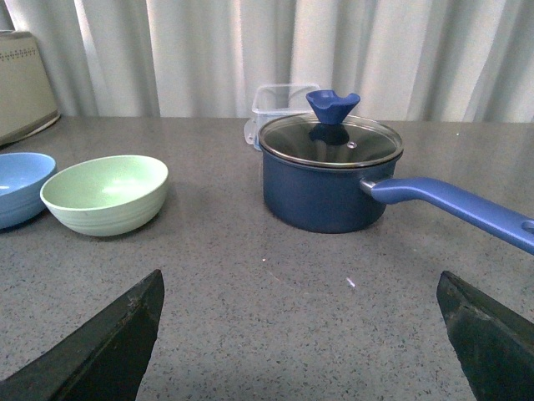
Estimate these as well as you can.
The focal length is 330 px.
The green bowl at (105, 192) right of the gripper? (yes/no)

No

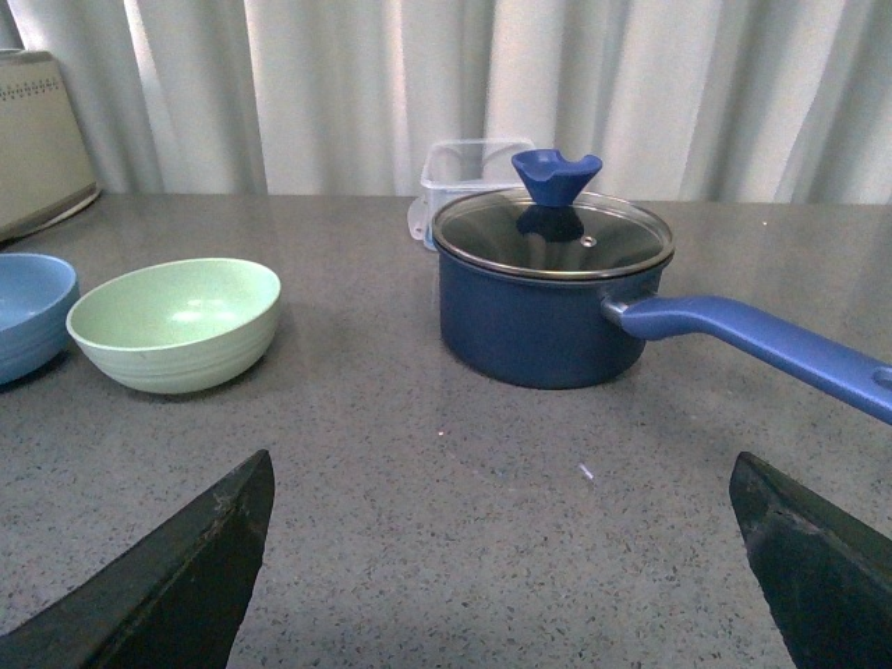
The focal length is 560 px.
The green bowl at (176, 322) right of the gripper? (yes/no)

No

